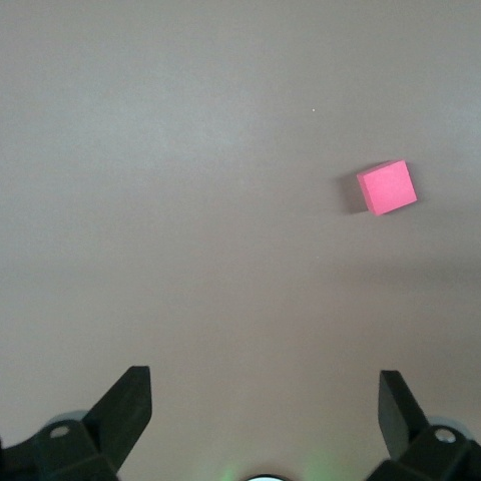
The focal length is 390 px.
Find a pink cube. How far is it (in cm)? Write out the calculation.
Pixel: (385, 184)
Endpoints: (364, 195), (410, 179)
Span in pixels = √((410 − 364)² + (195 − 179)²) = 49 px
Physical span ≈ 6.4 cm
Depth = focal length × physical span ÷ span in pixels = 390 × 6.4 ÷ 49 = 50.9 cm
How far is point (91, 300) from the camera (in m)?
0.640
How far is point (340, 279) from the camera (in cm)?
61.9
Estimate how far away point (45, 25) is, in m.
0.555
